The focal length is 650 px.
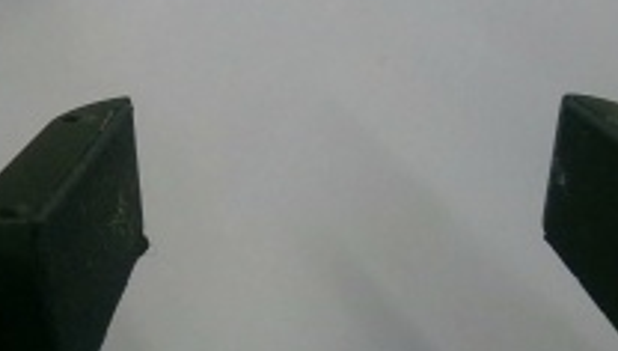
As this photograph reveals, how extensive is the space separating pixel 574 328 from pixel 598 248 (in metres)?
0.081

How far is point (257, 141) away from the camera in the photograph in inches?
8.21

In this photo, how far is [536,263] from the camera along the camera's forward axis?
17.4 cm

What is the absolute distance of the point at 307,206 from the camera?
19.3 cm

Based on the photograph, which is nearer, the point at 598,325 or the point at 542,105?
the point at 598,325

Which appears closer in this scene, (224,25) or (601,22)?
(601,22)

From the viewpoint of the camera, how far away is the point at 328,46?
22.6cm

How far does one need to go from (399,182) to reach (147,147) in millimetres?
84

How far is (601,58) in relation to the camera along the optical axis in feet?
0.680

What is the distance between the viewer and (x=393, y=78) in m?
0.215

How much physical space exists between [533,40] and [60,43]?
0.175m

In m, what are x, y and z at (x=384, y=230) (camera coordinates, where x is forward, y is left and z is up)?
(0.185, -0.022, -0.016)

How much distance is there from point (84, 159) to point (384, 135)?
0.132 meters

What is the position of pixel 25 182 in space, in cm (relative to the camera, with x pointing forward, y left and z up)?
(7.7, 3.4, -0.1)

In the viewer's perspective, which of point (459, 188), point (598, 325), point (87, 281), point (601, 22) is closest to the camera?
point (87, 281)

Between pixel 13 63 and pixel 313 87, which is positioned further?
pixel 13 63

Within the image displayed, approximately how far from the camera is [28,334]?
0.238 feet

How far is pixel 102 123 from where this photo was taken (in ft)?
0.301

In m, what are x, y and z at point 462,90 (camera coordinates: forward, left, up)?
(0.208, -0.049, 0.027)

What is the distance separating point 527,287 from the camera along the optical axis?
17.2 centimetres

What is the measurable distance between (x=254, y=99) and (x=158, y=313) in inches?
3.05

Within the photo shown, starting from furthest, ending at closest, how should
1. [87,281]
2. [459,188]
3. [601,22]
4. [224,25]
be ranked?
[224,25] > [601,22] > [459,188] > [87,281]
